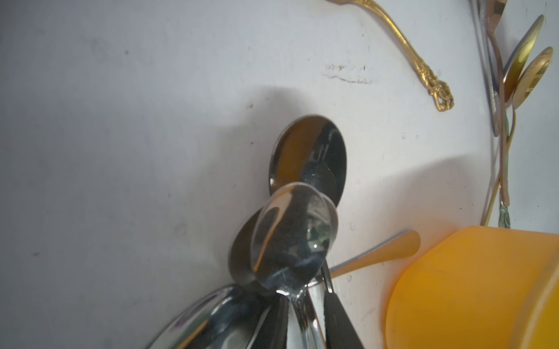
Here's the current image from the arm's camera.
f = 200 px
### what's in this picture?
several shiny silver spoons are piled up near a dark gripper, with some gold-coloured cutlery and a yellow-orange container off to the right, all on a white surface.

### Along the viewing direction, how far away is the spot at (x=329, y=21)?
10.6cm.

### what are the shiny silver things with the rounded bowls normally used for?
they're used for eating, stirring or scooping food.

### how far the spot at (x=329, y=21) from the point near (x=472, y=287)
15.7cm.

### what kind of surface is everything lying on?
a plain white surface with some small marks

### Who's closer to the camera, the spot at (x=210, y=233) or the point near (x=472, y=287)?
The spot at (x=210, y=233).

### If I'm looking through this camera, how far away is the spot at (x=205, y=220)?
8.3cm.

